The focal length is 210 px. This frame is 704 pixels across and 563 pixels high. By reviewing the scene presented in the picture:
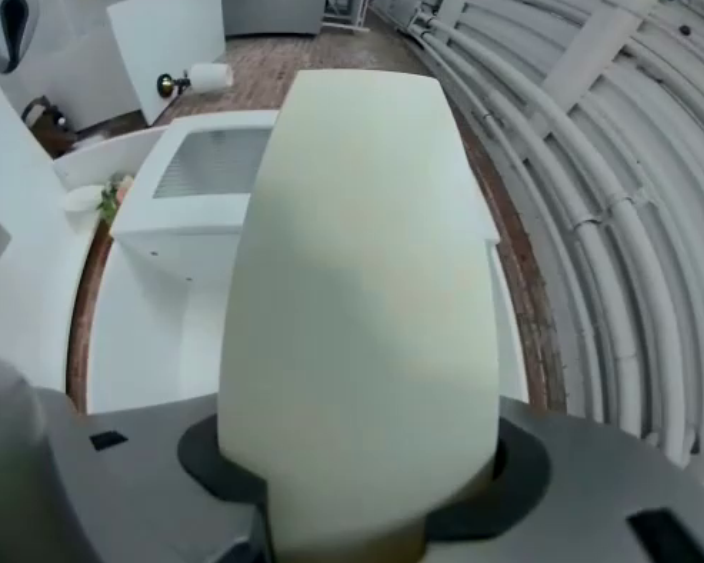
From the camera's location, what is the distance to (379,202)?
65 mm

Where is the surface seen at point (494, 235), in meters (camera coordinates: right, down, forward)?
(0.251, -0.080, 0.330)

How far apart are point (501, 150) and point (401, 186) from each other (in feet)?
4.737

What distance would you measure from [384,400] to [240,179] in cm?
34.6

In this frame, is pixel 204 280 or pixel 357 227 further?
pixel 204 280

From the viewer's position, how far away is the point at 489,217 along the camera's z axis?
13.52 inches

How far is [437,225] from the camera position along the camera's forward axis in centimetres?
6.3

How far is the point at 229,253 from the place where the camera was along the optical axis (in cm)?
32.7

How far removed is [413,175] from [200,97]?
1441 millimetres

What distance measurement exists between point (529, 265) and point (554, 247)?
139mm

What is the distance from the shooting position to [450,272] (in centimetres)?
5.9

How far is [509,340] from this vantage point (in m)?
0.299

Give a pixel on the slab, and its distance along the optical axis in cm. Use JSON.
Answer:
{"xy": [363, 260], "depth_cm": 6.1}

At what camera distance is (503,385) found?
298 millimetres

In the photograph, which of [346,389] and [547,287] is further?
[547,287]

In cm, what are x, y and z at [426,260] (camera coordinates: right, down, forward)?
(2.1, -0.6, 6.0)

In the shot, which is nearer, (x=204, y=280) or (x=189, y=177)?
(x=189, y=177)

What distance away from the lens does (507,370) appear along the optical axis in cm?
29.5
